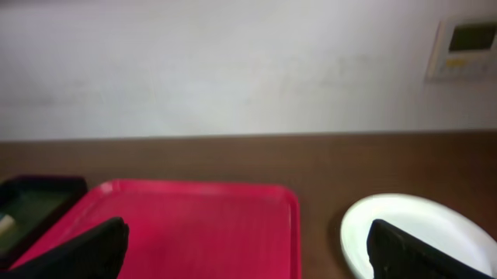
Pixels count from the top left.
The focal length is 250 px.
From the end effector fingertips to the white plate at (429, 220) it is 40.5 centimeters.
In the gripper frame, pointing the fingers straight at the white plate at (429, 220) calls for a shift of 27.5 centimeters right and 19.8 centimeters down.
